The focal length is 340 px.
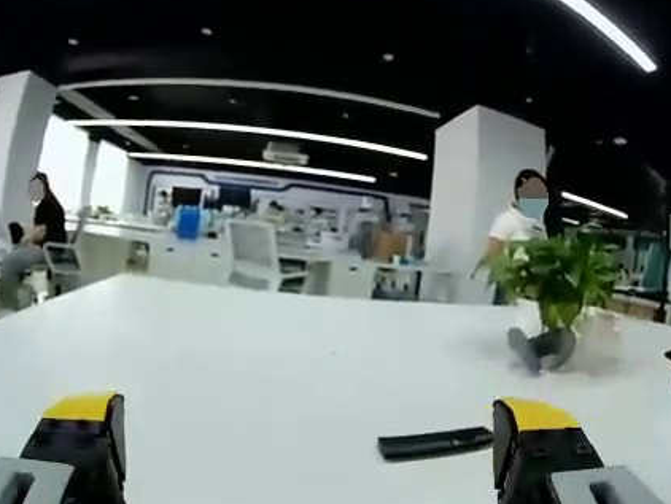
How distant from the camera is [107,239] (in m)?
2.52

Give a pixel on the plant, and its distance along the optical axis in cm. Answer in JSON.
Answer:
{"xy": [555, 285], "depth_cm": 64.0}

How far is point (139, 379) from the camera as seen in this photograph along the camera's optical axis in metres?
0.40

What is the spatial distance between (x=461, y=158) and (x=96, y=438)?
11.943 feet

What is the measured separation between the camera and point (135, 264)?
2599mm

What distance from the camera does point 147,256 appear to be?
98.76 inches

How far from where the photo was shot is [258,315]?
835mm

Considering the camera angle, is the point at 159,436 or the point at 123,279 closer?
the point at 159,436

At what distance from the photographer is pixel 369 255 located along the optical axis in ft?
10.48

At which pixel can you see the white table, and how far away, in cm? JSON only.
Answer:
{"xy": [250, 380], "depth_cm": 47.9}

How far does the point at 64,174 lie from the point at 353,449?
16.277 ft

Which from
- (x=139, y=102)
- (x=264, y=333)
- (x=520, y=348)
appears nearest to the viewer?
(x=520, y=348)

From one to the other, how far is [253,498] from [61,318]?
22.17 inches

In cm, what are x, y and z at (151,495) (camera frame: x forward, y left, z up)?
(20.3, 15.3, -21.6)

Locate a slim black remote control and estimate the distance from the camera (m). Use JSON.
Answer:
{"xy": [434, 442], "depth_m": 0.336}

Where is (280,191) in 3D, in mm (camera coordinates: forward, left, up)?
(4309, 714, 786)

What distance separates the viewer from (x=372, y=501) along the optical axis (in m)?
0.25

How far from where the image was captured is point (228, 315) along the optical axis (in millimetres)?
801

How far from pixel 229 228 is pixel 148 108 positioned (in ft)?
9.24

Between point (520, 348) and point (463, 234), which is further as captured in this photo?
point (463, 234)
